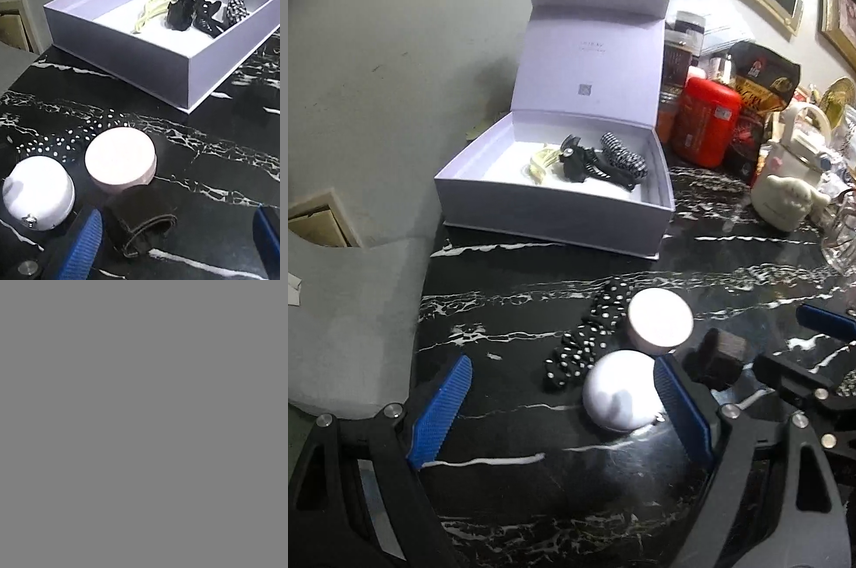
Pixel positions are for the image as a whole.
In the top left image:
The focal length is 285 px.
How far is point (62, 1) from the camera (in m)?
0.31
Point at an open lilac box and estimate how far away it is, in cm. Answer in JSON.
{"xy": [132, 66], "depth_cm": 26.0}
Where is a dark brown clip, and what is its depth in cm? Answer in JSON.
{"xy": [140, 223], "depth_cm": 14.3}
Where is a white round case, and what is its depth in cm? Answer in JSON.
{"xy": [39, 193], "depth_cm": 16.3}
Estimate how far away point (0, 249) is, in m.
0.17
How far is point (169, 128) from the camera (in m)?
0.24
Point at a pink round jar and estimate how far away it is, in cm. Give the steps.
Pixel: (120, 158)
Edges: (86, 169), (154, 148)
Apparent size = √((154 - 86)² + (169 - 148)²) = 71 px
True size ≈ 5.1 cm
Distance = focal length · true size / apparent size = 285 · 5.1 / 71 = 20.5 cm
